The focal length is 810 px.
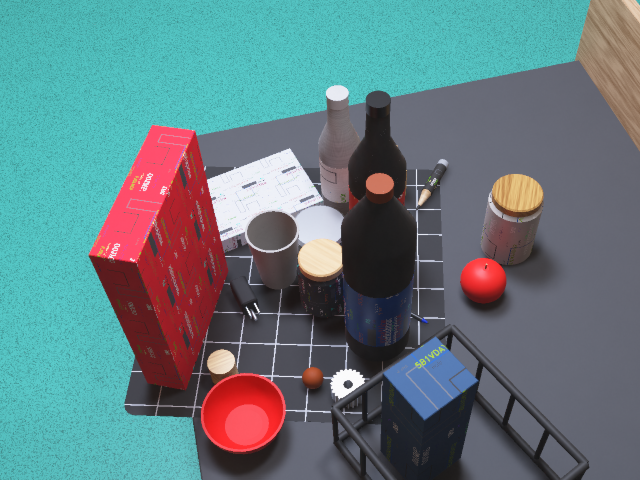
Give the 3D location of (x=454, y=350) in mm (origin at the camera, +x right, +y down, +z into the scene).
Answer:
(182, 149, 1090)

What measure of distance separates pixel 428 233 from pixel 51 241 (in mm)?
1250

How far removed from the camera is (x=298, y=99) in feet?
7.872

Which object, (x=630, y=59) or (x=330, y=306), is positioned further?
(x=630, y=59)

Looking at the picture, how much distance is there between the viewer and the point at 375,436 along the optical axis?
3.347ft

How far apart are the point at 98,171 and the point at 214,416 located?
138.7 centimetres

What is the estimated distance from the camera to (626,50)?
1268 millimetres

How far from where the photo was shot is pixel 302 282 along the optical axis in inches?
42.45

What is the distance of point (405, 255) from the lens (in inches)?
35.88

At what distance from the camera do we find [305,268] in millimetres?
1057

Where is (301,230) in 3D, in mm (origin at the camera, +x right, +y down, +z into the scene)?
(-27, -14, 1182)

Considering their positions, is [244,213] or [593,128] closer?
[244,213]

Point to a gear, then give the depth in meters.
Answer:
(345,383), 1.049 meters

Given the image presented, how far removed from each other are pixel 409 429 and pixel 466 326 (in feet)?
0.917

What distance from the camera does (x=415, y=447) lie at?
0.881 meters

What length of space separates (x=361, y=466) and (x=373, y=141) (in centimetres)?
39.2

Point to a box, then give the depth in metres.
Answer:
(426,411), 0.817 metres

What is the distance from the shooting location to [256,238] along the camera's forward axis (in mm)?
1135

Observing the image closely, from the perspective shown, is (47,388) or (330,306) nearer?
(330,306)
